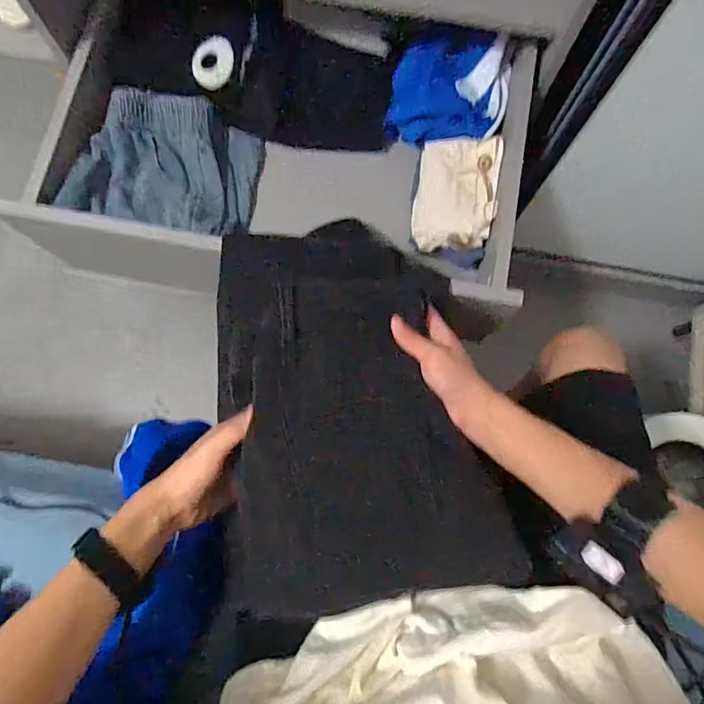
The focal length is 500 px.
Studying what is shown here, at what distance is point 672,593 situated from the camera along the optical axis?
0.358 meters

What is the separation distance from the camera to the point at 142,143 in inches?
29.39

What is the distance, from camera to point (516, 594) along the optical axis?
0.426 metres

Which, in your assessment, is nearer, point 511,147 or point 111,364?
point 511,147

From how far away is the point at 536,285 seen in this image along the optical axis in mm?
1129

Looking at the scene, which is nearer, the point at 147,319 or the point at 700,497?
the point at 700,497

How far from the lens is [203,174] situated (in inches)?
30.01

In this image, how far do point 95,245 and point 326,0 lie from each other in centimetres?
61.2

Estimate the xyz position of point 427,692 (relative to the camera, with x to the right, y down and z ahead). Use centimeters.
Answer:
(5.7, 25.7, 37.4)

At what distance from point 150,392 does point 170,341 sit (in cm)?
12.1

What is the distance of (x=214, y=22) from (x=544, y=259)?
2.577 ft

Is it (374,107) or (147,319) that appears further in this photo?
(147,319)

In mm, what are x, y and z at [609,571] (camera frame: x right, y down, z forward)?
(182, 156, 352)

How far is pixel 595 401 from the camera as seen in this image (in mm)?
584

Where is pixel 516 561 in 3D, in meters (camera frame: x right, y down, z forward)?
(0.145, 0.184, 0.436)

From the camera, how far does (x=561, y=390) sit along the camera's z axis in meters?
0.613

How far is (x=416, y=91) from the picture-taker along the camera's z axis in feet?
2.622

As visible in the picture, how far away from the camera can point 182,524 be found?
0.430 meters

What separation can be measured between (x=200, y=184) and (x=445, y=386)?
52.2cm

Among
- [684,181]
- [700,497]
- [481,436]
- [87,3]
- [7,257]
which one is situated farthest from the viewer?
[7,257]

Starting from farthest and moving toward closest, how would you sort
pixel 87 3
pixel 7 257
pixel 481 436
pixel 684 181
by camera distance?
pixel 7 257 → pixel 684 181 → pixel 87 3 → pixel 481 436

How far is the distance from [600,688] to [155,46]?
92.3 centimetres

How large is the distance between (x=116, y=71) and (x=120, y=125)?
0.246 ft
